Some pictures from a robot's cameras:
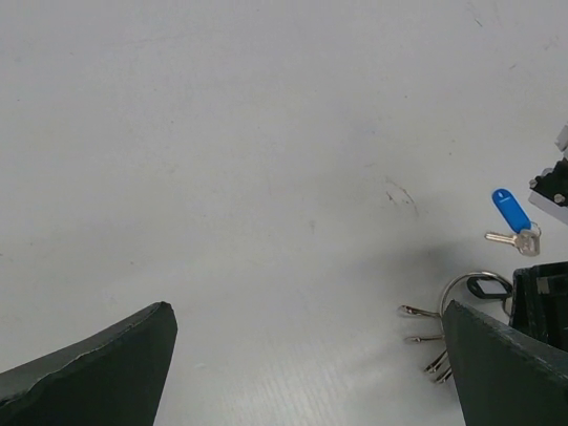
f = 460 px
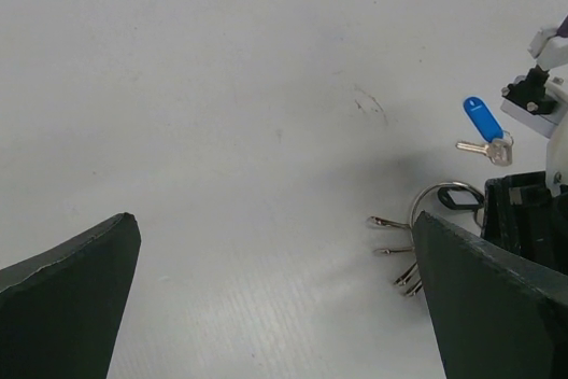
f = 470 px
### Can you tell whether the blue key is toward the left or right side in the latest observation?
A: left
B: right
B

